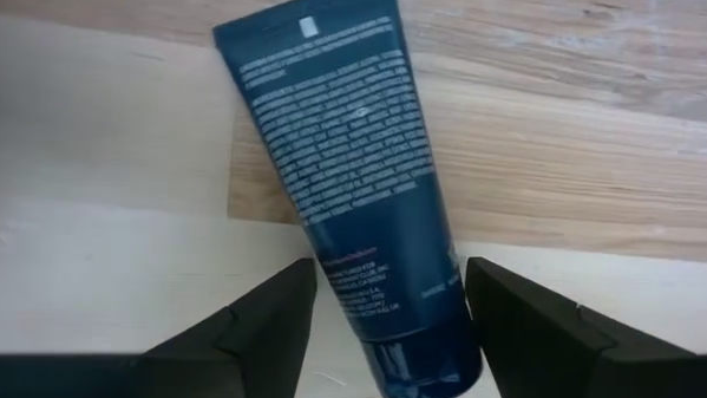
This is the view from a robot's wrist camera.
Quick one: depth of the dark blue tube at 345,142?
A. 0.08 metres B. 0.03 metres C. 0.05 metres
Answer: A
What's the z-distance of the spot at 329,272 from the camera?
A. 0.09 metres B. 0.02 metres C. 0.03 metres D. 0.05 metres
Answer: A
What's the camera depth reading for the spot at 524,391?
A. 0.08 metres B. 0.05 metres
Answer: A
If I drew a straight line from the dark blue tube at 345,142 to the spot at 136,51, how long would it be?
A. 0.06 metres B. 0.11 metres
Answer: A
